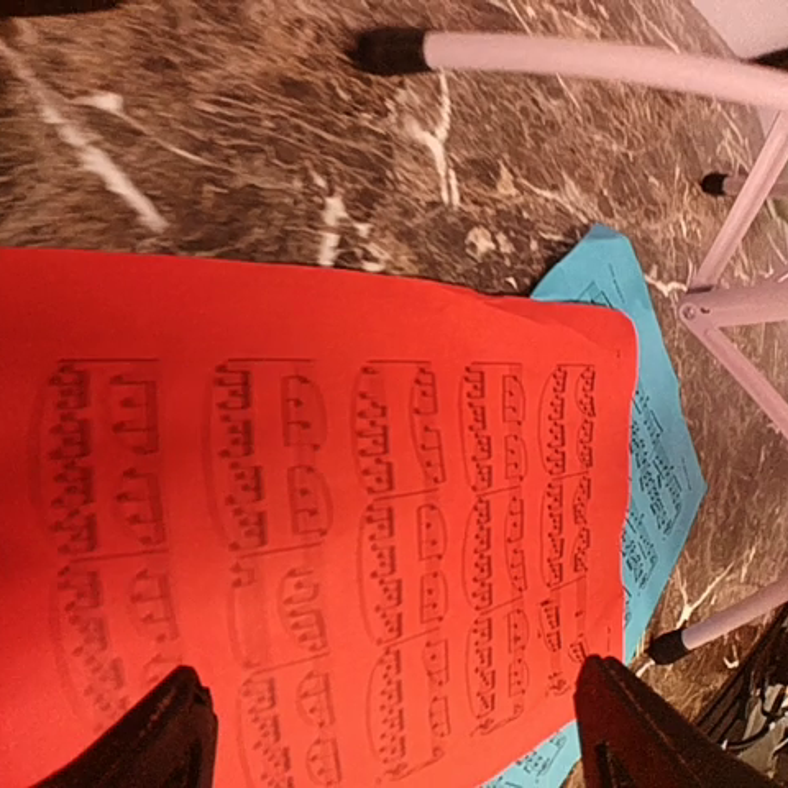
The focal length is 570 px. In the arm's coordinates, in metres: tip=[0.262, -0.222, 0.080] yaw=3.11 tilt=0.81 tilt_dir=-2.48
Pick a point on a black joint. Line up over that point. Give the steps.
Black joint: at (386, 50)
Going straight down, the gripper lands at: (242, 605)
Gap right in the image ~ 0.040 m
Gap up in the image ~ 0.177 m
Image right, in the arm's axes = (cos(yaw), sin(yaw)) = (cos(3.11), sin(3.11)) = (-1.000, 0.032)
Image up, in the arm's axes = (-sin(yaw), cos(yaw)) = (-0.032, -1.000)
Move = gap right * image right + gap up * image up = 0.040 * (-1.000, 0.032) + 0.177 * (-0.032, -1.000) = (-0.046, -0.176) m
Goal = tip + move = (0.262, -0.222) + (-0.046, -0.176) = (0.216, -0.398) m
Distance to move = sqrt((-0.046)**2 + (-0.176)**2) = 0.182 m
Already lined up (within 0.02 m)? 0.182 >= 0.02, so no
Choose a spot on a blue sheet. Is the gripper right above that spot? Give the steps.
Blue sheet: at (601, 271)
Going straight down, the gripper lands at: (242, 605)
Gap right in the image ~ 0.173 m
Gap up in the image ~ 0.122 m
Image right, in the arm's axes = (cos(yaw), sin(yaw)) = (cos(3.11), sin(3.11)) = (-1.000, 0.032)
Image up, in the arm's axes = (-sin(yaw), cos(yaw)) = (-0.032, -1.000)
Move = gap right * image right + gap up * image up = 0.173 * (-1.000, 0.032) + 0.122 * (-0.032, -1.000) = (-0.177, -0.116) m
Goal = tip + move = (0.262, -0.222) + (-0.177, -0.116) = (0.085, -0.338) m
Distance to move = sqrt((-0.177)**2 + (-0.116)**2) = 0.212 m
Lined up (within 0.02 m)? 0.212 >= 0.02, so no
